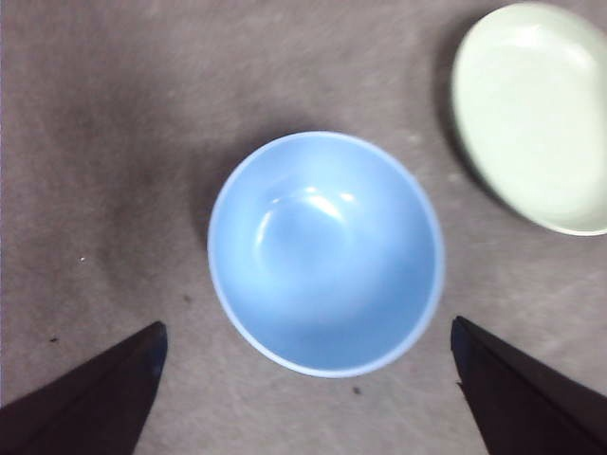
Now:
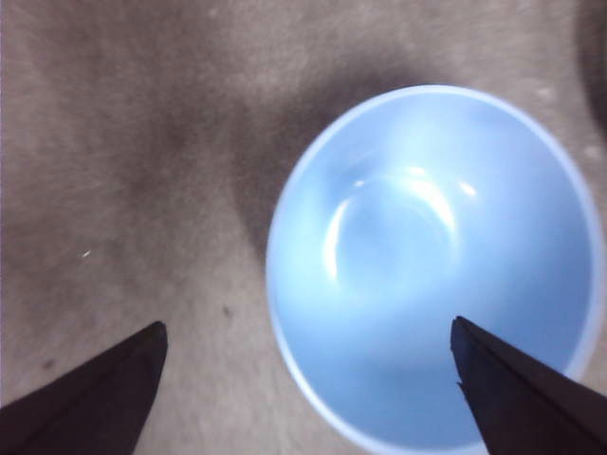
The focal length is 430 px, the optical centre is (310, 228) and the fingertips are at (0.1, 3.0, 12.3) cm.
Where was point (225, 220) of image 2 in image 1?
[183, 233]
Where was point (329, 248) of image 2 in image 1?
[258, 246]
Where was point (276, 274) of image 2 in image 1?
[219, 266]
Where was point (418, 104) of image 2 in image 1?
[308, 144]
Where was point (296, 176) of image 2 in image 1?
[223, 196]
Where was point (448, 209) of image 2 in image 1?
[342, 217]
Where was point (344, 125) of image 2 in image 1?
[256, 158]
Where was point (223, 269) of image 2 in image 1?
[183, 268]
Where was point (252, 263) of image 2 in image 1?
[204, 263]
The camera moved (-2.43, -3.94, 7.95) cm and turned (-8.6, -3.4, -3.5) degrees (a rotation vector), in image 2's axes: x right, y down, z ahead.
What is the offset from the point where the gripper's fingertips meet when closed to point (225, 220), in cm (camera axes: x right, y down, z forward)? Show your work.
Match in image 1: (183, 233)
Lens distortion: small
Corrected for the turn = (183, 233) rotated by (8.6, 3.4, 3.5) degrees = (211, 162)
Parallax in y = 162 - 220 = -58 px
Pixels from centre = 162 - 228 = -66 px
Depth = (focal length · move down - pixels from centre · move ahead) / parallax = (430 · (-3.94) - (-66) · 7.95) / (-58) = (-1694.2 - (-524.7)) / (-58) = -1169.5 / (-58) = 20.2 cm
Right of the camera = (x - centre x) · depth / focal length = (225 - 310) · 20.2 / 430 = -4.0 cm
Down from the camera = (y - centre y) · depth / focal length = (220 - 228) · 20.2 / 430 = -0.4 cm
From the fingertips = (right, down, depth) - fingertips = (-4.0, -0.4, 20.2) - (0.1, 3.0, 12.3) = (-4.1, -3.4, 7.9) cm
Between the fingers? no
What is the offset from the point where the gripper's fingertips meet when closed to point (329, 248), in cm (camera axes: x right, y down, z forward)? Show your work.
Match in image 1: (258, 246)
Lens distortion: small
Corrected for the turn = (258, 246) rotated by (8.6, 3.4, 3.5) degrees = (285, 179)
Parallax in y = 179 - 248 = -69 px
Pixels from centre = 179 - 228 = -49 px
Depth = (focal length · move down - pixels from centre · move ahead) / parallax = (430 · (-3.94) - (-49) · 7.95) / (-69) = (-1694.2 - (-389.55)) / (-69) = -1304.65 / (-69) = 18.9 cm
Right of the camera = (x - centre x) · depth / focal length = (329 - 310) · 18.9 / 430 = 0.8 cm
Down from the camera = (y - centre y) · depth / focal length = (248 - 228) · 18.9 / 430 = 0.9 cm
From the fingertips = (right, down, depth) - fingertips = (0.8, 0.9, 18.9) - (0.1, 3.0, 12.3) = (0.7, -2.1, 6.6) cm
Between the fingers? no
